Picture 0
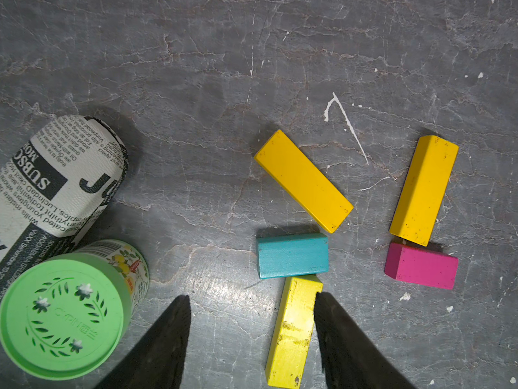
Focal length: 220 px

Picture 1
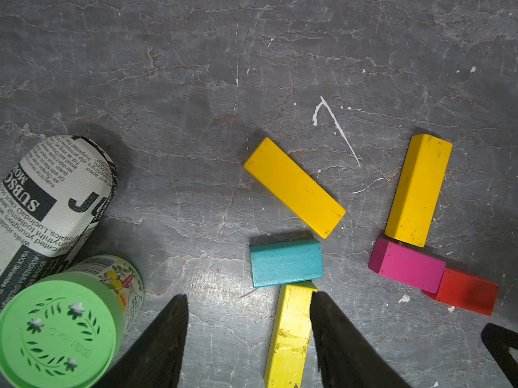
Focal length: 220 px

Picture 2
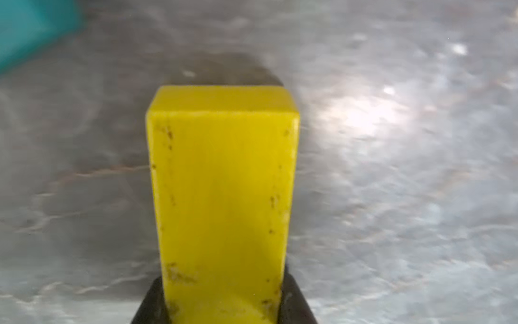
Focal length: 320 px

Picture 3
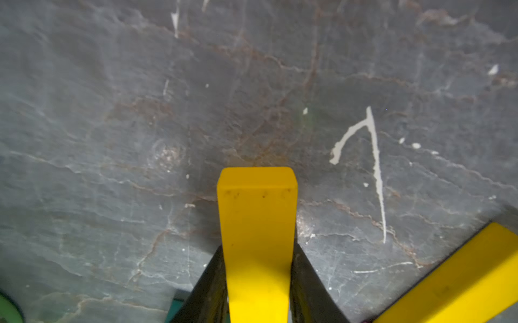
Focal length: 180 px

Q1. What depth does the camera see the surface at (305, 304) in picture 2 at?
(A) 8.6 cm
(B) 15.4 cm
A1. (A)

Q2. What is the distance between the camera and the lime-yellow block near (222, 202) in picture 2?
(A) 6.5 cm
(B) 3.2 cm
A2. (A)

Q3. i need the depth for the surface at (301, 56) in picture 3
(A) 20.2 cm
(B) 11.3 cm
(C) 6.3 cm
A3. (C)

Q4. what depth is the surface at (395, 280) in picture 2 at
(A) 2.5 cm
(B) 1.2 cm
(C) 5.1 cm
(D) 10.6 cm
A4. (D)

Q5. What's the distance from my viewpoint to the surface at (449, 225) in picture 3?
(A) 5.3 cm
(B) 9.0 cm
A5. (B)

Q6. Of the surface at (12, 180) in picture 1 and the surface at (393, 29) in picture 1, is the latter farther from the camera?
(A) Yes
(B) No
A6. (A)

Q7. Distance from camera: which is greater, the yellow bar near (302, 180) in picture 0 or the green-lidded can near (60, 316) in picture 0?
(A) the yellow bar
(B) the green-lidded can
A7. (A)

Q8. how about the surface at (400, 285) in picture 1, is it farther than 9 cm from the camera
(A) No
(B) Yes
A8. (B)

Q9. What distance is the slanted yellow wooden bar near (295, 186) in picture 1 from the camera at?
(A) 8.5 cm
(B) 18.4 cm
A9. (B)

